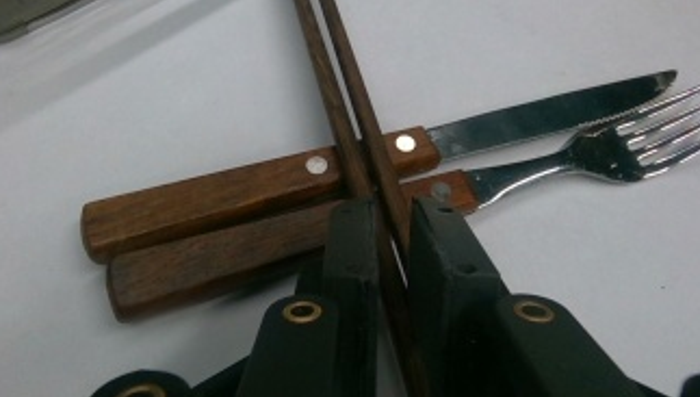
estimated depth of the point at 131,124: 5.6in
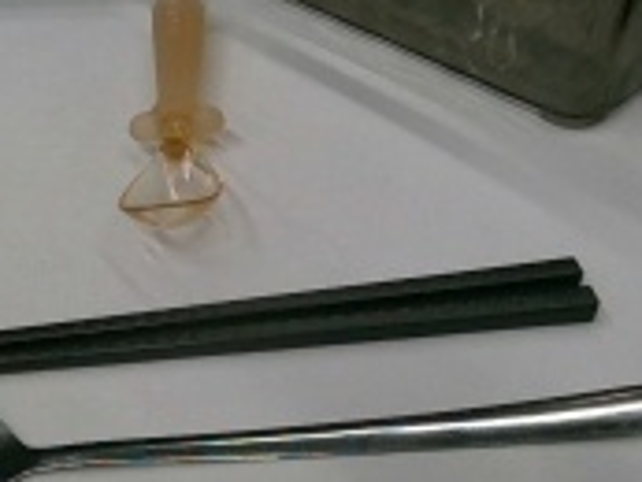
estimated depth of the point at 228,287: 7.7in
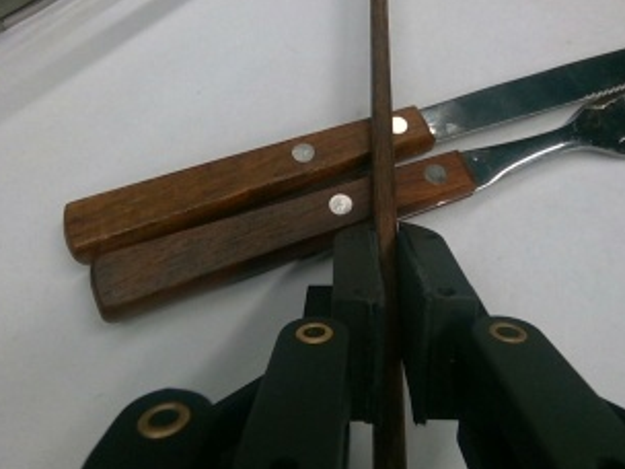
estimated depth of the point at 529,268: 4.6in
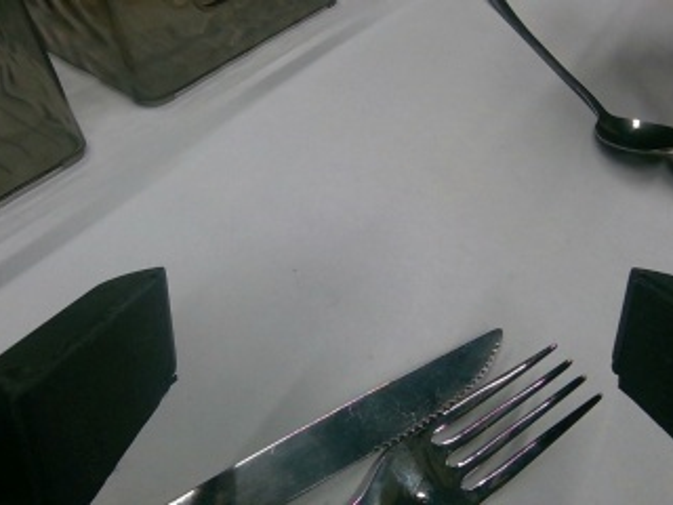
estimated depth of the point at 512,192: 7.4in
